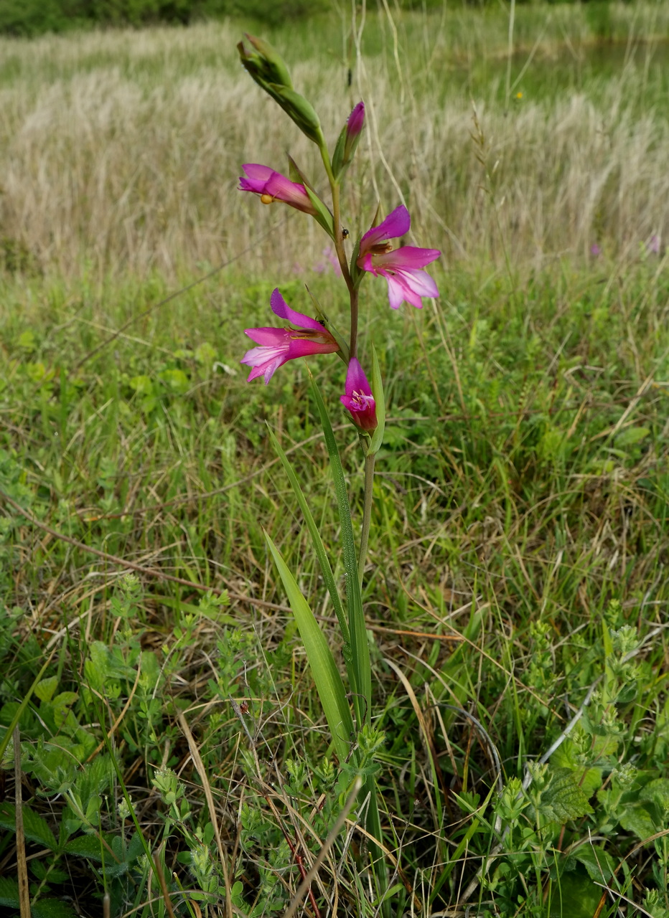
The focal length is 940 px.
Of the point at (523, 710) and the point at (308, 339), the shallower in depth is the point at (308, 339).
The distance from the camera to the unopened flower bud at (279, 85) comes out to 0.47 m.
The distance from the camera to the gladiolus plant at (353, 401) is 0.51 m.
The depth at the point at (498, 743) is 0.68 m.
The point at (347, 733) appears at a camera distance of 0.57 m.
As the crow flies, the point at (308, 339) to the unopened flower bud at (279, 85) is 0.14 m.
